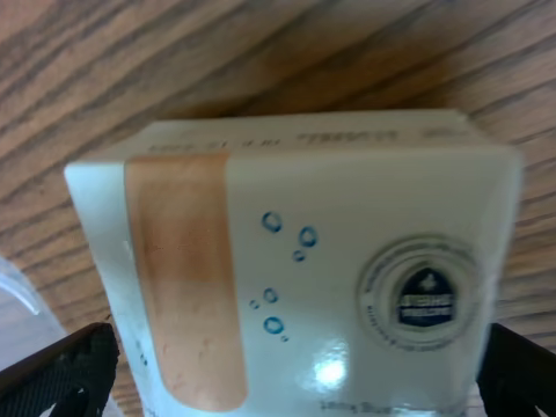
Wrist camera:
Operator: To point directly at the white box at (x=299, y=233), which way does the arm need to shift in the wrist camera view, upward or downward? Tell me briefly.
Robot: Looks like up.
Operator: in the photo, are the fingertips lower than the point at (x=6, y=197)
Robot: Yes.
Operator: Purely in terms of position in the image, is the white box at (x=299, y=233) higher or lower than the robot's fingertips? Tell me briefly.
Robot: The white box at (x=299, y=233) is higher in the image.
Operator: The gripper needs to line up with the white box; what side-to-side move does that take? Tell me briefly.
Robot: About 0.002 m right, I think.
